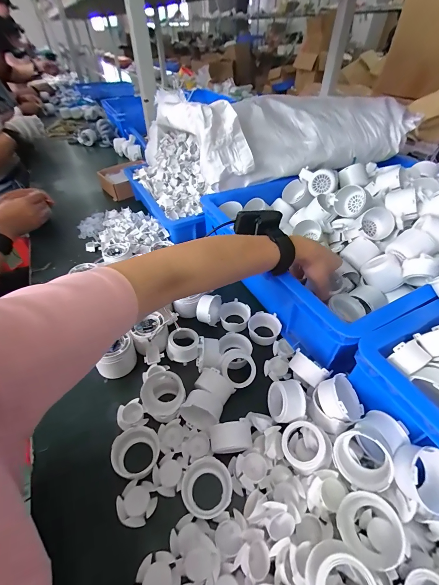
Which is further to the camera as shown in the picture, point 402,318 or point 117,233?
point 117,233

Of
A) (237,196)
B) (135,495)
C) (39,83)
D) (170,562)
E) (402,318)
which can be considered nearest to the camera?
(170,562)

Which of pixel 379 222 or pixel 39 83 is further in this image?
pixel 39 83

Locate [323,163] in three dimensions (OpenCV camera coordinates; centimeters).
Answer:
(23.9, -29.7, 62.0)

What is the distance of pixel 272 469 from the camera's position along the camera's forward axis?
12.35 inches

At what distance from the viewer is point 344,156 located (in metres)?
0.627

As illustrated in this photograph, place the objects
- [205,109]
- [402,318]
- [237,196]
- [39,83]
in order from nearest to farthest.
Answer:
[402,318], [205,109], [237,196], [39,83]

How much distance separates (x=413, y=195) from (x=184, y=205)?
0.446 m

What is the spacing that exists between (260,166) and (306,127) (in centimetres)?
17.0

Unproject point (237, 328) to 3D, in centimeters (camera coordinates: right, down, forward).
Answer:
(3.0, 6.1, 45.7)

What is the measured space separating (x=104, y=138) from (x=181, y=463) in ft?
4.266

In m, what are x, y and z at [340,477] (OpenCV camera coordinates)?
(0.129, 0.197, 0.287)

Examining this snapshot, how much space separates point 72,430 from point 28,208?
507mm

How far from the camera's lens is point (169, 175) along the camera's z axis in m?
0.704

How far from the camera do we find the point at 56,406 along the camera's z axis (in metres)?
0.374

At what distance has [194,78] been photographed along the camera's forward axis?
2250mm

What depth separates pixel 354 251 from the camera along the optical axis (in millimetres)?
513

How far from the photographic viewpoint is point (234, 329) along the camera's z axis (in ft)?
1.501

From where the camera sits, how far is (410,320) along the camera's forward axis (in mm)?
325

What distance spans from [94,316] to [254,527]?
0.843 ft

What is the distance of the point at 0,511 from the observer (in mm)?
183

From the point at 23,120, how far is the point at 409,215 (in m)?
1.308

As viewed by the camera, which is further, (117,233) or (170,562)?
(117,233)
